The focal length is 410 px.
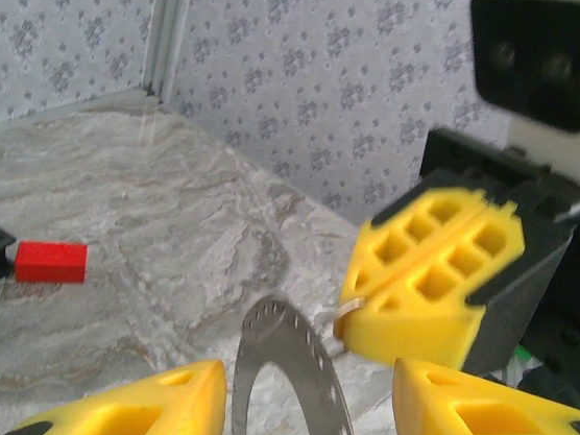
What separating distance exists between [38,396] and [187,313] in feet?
0.500

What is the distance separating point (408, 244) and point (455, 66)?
0.558 meters

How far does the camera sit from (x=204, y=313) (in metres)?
0.456

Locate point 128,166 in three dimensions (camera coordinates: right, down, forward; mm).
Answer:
(-231, -73, 595)

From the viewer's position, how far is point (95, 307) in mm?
414

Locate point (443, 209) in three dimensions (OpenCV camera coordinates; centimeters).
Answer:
(5.3, -0.3, 14.0)

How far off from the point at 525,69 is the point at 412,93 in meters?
0.549

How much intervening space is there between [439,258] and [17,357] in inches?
14.89

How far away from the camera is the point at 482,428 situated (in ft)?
0.230

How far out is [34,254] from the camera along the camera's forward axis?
1.315ft

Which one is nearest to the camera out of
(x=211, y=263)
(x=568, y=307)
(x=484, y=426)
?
(x=484, y=426)

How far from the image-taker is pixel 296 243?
60.3 cm

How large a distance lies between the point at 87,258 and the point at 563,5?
1.419 ft

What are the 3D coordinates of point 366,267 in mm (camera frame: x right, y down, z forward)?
(25, 16, 130)

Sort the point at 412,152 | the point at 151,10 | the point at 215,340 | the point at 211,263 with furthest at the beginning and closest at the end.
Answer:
the point at 151,10 → the point at 412,152 → the point at 211,263 → the point at 215,340

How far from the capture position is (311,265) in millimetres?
578

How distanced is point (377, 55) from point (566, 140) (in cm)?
54.8

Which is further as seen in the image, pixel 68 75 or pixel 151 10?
pixel 151 10

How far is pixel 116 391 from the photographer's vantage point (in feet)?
0.242

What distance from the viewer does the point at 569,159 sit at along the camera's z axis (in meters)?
0.142

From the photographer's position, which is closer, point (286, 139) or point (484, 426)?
point (484, 426)

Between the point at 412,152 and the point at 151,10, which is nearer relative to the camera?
the point at 412,152

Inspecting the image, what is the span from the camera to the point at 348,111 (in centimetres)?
69.4
